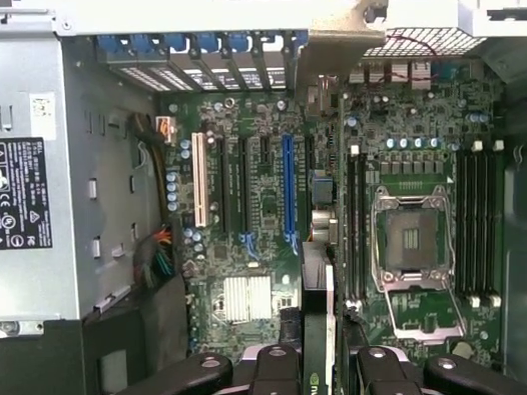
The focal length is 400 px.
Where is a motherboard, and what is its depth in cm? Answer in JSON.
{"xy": [386, 178], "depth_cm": 37.6}
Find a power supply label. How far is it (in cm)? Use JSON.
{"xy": [16, 216], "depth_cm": 22.7}
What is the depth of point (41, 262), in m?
0.230
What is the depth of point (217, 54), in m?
0.259
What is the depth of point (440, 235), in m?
0.380
